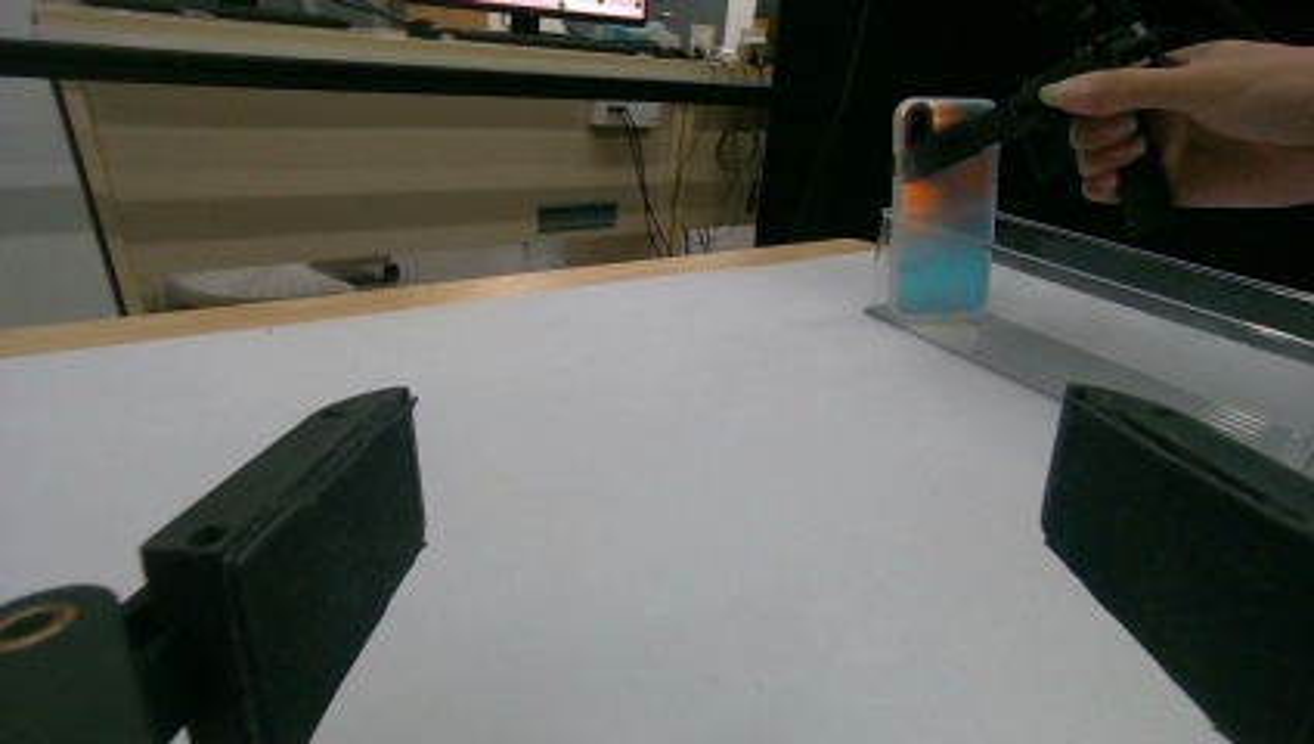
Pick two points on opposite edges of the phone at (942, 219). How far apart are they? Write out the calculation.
Actual size: about 14.0 cm
Opposite edges: (942, 97), (942, 314)
Size in the image = 314 - 97 = 217 px
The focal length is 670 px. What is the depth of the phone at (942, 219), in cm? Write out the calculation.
Distance = focal length * actual size / size in the image = 670 * 14.0 / 217 = 43.2 cm
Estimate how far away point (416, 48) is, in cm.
124.0
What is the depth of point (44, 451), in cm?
25.8
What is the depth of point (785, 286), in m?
0.525
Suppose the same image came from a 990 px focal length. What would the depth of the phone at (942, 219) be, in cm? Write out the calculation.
Distance = focal length * actual size / size in the image = 990 * 14.0 / 217 = 63.9 cm
